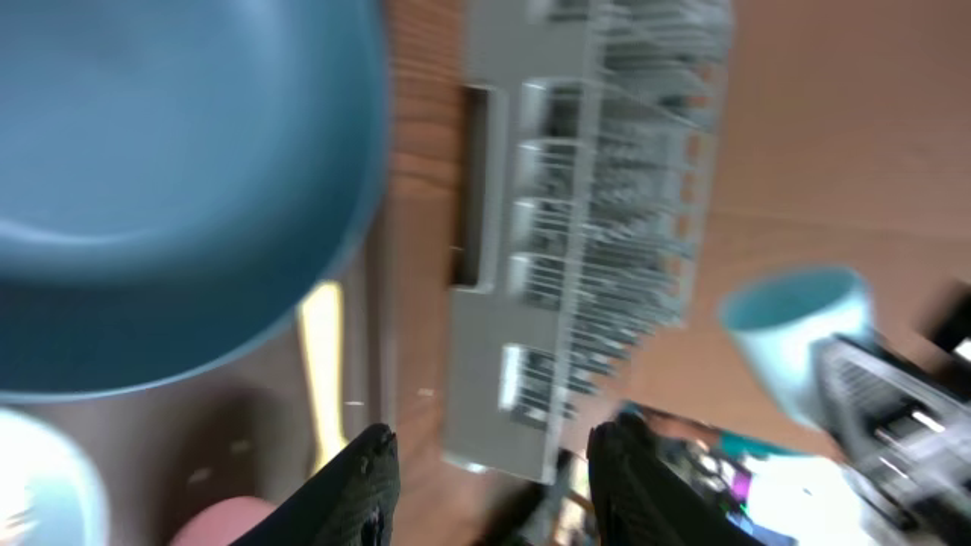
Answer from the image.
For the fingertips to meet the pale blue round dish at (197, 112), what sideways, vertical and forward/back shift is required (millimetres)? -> 123 to the left, then 42 up, then 146 forward
